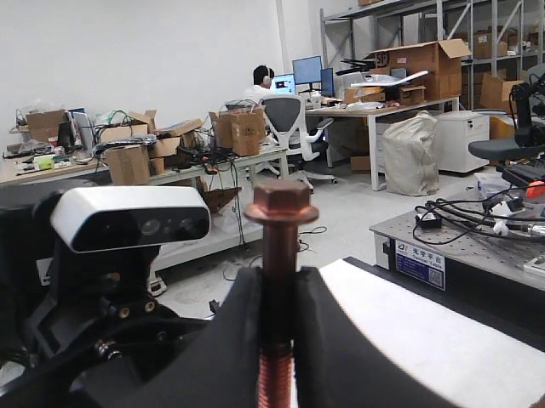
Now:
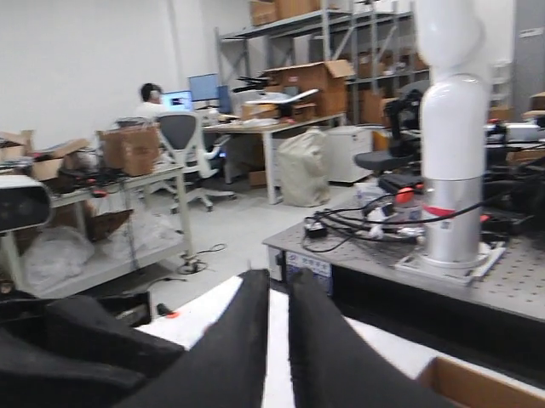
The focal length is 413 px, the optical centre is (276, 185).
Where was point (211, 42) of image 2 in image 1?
[316, 24]
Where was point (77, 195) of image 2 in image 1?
[193, 171]
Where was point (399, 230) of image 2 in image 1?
[529, 228]
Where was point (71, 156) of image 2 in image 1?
[188, 135]
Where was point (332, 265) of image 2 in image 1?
[447, 259]
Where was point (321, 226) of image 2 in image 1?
[434, 217]
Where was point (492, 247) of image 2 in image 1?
out of view
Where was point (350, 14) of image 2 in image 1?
out of view
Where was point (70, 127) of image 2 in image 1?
[185, 110]
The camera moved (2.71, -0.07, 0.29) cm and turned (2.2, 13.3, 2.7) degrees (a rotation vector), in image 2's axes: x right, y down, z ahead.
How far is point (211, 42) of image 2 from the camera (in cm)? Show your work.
Match in image 1: (316, 24)
Lens distortion: small
With the camera's turn undone = (316, 24) rotated by (-2.2, -13.3, -2.7) degrees = (213, 42)
Shift in x = 213 − 211 = 2 px, too small to triangulate
Depth by eye ≈ 541.7 cm
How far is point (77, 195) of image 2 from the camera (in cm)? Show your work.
Match in image 1: (193, 171)
Lens distortion: small
With the camera's turn undone = (193, 171) rotated by (-2.2, -13.3, -2.7) degrees = (86, 193)
Shift in x = 86 − 77 = 9 px, too small to triangulate
Depth by eye ≈ 237.8 cm
